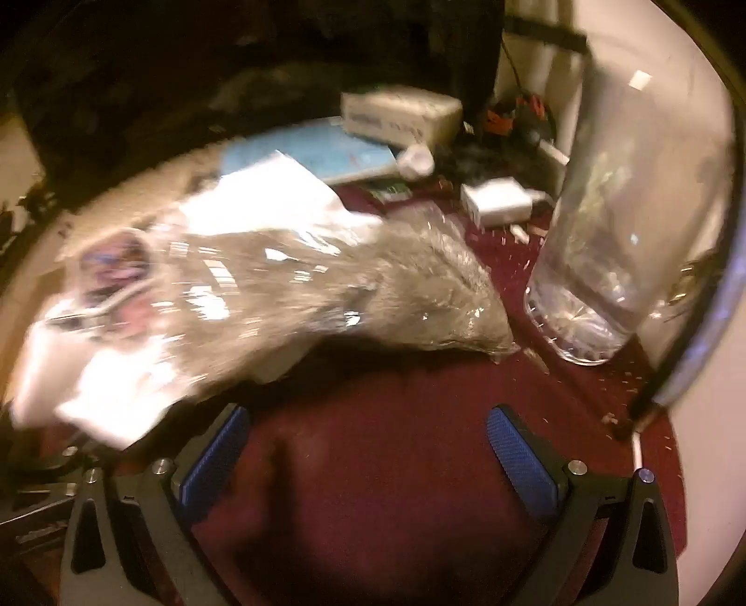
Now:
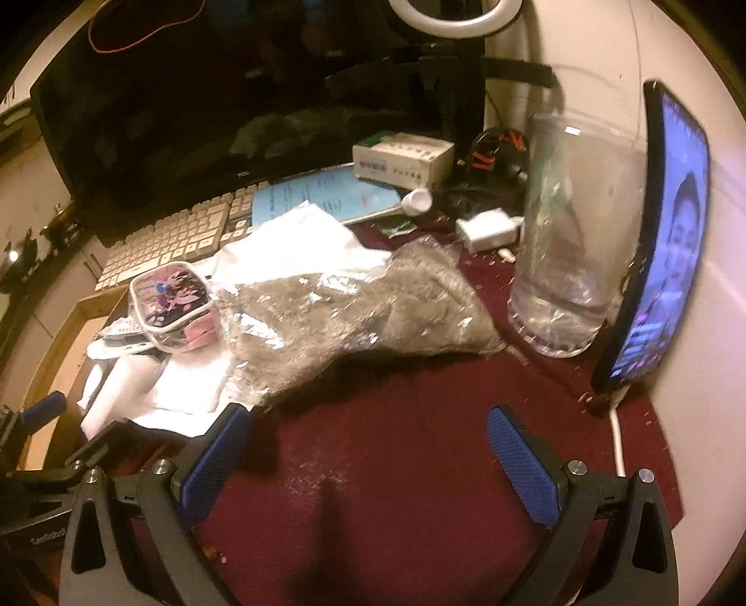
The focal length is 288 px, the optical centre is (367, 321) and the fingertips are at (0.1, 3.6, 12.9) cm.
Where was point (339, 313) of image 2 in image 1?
[308, 279]
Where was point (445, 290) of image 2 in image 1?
[450, 268]
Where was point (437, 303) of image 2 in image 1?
[441, 281]
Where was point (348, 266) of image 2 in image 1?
[327, 222]
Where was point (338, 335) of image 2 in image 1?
[304, 309]
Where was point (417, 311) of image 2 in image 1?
[415, 289]
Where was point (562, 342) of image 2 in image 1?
[587, 348]
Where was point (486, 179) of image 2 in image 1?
[499, 144]
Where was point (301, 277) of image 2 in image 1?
[263, 232]
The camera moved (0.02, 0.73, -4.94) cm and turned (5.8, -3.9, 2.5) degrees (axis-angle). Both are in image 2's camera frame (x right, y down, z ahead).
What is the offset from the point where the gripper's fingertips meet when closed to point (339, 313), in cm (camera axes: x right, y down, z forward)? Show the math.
Match in image 1: (308, 279)
Lens distortion: small
Without the rotation = (308, 279) rotated by (-5.8, 3.9, -2.5) degrees = (328, 311)
Disparity in x = 328 - 339 = -11 px
Pixels from centre = 328 - 367 = -39 px
Depth = (focal length × move right - pixels from centre × move ahead) / disparity = (288 × 0.02 - (-39) × (-4.94)) / (-11) = (5.76 - 192.66) / (-11) = -186.9 / (-11) = 17.0 cm
Right of the camera = (x - centre x) × depth / focal length = (339 - 367) × 17.0 / 288 = -1.7 cm
Down from the camera = (y - centre y) × depth / focal length = (313 - 321) × 17.0 / 288 = -0.5 cm
From the fingertips = (right, down, depth) - fingertips = (-1.7, -0.5, 17.0) - (0.1, 3.6, 12.9) = (-1.8, -4.1, 4.1) cm
Would the fingertips close on that exact spot? no
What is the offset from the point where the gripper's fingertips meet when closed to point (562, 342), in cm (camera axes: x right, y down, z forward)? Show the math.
Match in image 1: (587, 348)
Lens distortion: too large to triangulate
Depth ≈ 17.0 cm
Right of the camera ≈ 13.8 cm
Down from the camera ≈ 1.5 cm
From the fingertips = (right, down, depth) - fingertips = (13.8, 1.5, 17.0) - (0.1, 3.6, 12.9) = (13.7, -2.1, 4.1) cm
Would the fingertips close on that exact spot? no
